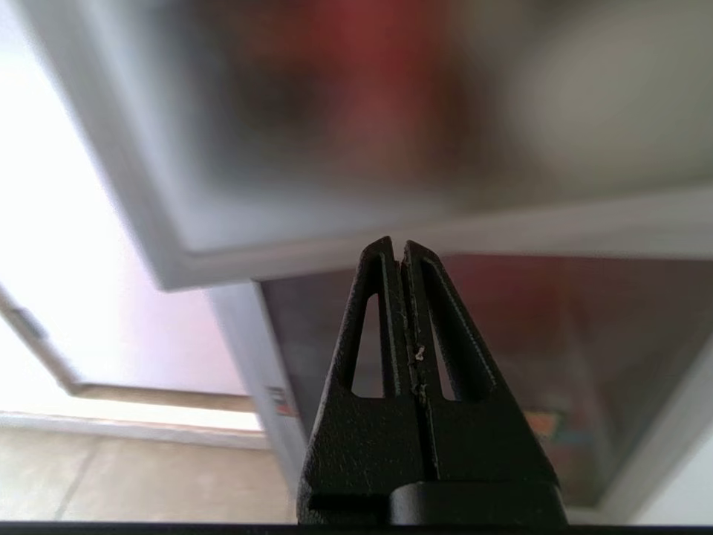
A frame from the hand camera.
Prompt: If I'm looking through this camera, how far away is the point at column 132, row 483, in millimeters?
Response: Looks like 1238 mm.

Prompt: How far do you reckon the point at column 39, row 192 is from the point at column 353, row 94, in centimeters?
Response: They're about 66.7 cm apart.

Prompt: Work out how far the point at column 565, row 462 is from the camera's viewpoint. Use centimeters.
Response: 77.6 cm or so.

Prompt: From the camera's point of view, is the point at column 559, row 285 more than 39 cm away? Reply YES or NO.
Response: YES

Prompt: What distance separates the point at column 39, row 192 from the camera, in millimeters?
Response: It's about 809 mm away.

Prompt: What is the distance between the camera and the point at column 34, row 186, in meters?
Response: Roughly 0.803 m.

